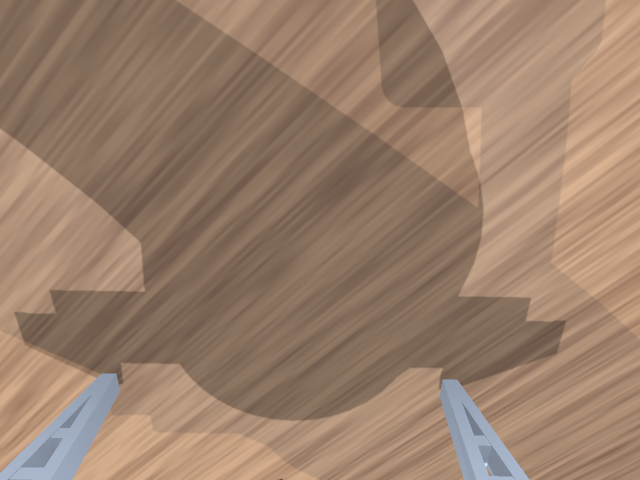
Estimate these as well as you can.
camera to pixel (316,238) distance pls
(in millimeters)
101 mm

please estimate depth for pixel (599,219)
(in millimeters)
98 mm

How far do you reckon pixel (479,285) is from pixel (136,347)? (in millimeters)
81 mm

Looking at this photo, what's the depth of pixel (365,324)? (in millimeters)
110 mm

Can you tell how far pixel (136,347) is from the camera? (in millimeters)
114 mm

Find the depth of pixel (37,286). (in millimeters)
106 mm

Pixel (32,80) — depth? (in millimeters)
87 mm

